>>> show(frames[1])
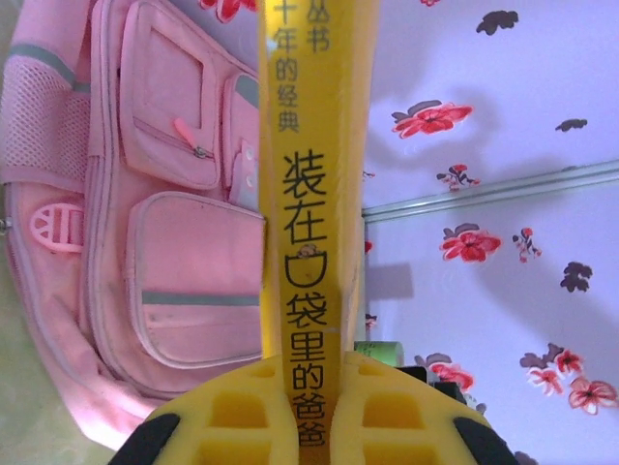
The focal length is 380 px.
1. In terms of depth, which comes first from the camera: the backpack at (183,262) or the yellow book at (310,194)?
The yellow book, by the look of it.
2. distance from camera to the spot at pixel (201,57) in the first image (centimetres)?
The camera is 38.7 cm from the spot at pixel (201,57) in the first image.
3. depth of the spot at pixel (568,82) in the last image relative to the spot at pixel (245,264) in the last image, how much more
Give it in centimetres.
Around 11.9 cm deeper.
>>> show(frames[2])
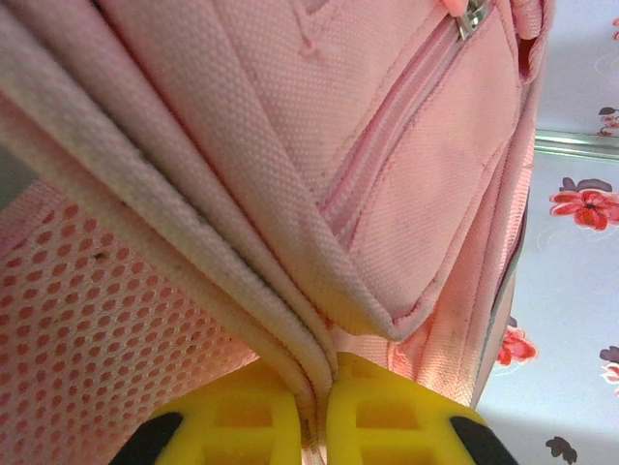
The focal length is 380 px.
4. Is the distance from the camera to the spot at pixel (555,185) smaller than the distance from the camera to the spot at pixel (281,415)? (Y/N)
N.
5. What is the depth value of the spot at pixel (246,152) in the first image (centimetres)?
It's about 41.6 cm away.
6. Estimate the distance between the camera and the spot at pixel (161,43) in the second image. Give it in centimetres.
Its depth is about 4.8 cm.
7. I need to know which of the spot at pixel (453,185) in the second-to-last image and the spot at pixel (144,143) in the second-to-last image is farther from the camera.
My answer is the spot at pixel (453,185) in the second-to-last image.
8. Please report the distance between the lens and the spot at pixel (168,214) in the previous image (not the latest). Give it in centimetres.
I'd estimate 30.9 cm.
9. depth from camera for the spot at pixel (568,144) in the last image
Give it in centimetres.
The depth is 66.2 cm.
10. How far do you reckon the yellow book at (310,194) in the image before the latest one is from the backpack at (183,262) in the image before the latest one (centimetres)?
I'd say 27.4 cm.
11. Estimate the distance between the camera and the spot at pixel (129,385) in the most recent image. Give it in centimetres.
Depth: 8.7 cm.
